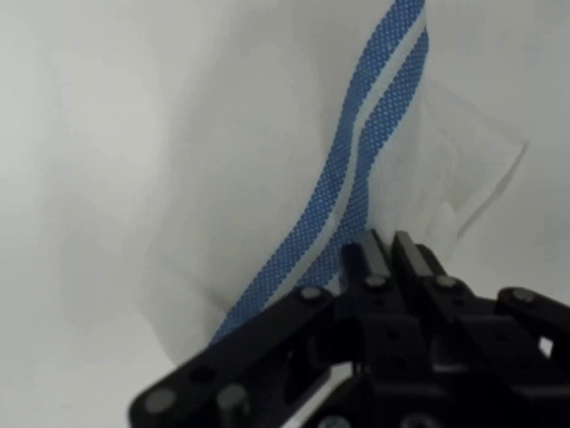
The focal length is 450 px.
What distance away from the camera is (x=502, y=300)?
0.122 metres

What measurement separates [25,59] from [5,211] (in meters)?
0.092

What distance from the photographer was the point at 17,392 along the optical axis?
314 mm

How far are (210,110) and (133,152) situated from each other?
0.052 m

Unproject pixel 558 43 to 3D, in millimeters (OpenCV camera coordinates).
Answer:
(140, -88, 226)

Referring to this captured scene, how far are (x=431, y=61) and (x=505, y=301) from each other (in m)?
0.157

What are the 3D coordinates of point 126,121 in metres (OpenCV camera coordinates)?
(-0.091, -0.053, 0.263)

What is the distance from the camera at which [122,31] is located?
0.252 meters

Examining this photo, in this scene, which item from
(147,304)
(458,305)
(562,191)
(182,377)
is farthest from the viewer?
(147,304)

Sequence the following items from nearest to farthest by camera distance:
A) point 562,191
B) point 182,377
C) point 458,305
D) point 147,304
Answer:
point 182,377
point 458,305
point 562,191
point 147,304

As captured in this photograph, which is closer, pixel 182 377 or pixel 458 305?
pixel 182 377

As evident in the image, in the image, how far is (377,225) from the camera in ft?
0.553

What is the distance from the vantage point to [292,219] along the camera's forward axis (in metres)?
0.263

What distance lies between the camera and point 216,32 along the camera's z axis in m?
0.246

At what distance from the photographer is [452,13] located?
22.9 cm

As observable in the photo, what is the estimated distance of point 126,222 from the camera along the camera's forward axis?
0.277 m

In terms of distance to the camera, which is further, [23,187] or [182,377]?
[23,187]

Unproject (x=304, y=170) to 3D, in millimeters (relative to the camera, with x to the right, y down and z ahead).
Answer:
(11, -25, 257)

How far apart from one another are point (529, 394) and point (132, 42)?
9.85 inches

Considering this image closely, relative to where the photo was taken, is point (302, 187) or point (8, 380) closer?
point (302, 187)

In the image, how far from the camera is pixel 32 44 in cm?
26.0

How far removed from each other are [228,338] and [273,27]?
18.9 cm

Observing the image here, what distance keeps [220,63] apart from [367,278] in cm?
16.7
